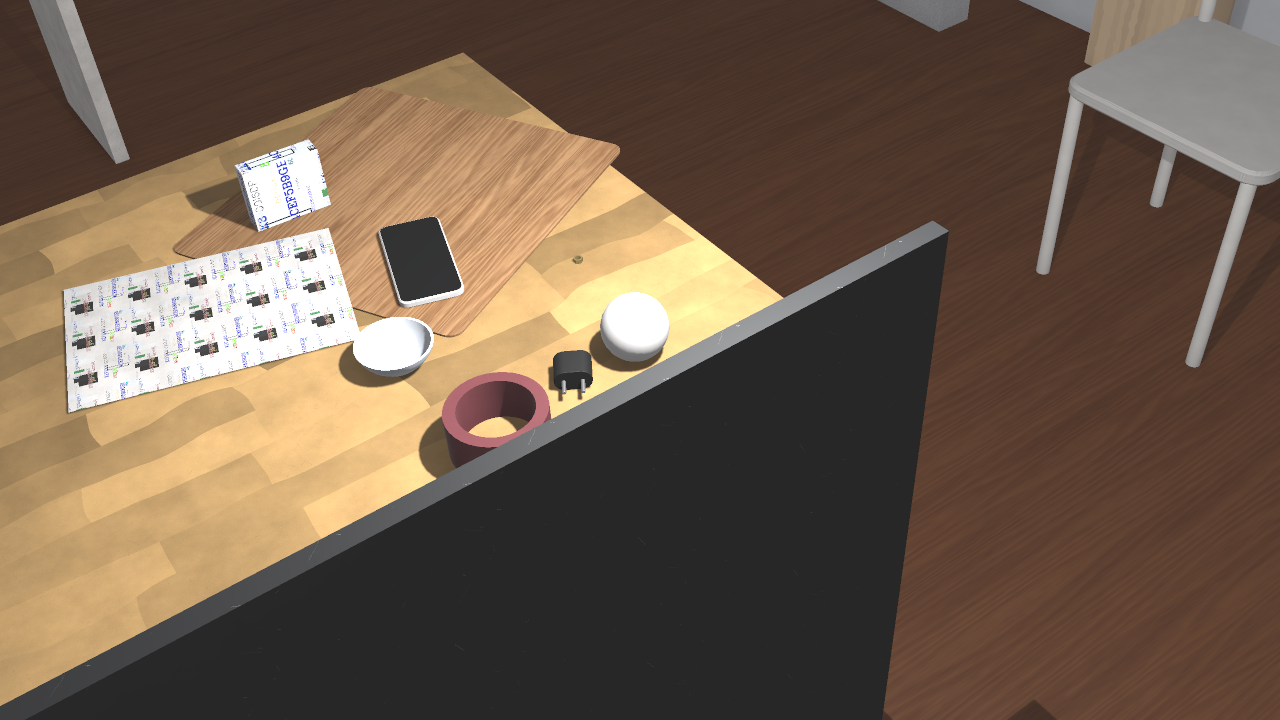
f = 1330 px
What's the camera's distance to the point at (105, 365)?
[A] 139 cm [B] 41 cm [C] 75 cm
[A] 139 cm
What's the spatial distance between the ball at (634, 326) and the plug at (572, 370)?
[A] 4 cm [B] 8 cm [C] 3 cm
[B] 8 cm
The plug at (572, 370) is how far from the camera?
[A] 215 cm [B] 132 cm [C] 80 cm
[B] 132 cm
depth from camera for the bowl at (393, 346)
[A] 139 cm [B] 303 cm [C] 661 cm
[A] 139 cm
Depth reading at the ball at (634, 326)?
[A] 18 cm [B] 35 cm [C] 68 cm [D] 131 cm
[D] 131 cm
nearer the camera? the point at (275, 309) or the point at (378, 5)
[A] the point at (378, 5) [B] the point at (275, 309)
[B] the point at (275, 309)
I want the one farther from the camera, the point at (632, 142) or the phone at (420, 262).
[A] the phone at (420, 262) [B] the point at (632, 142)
[B] the point at (632, 142)
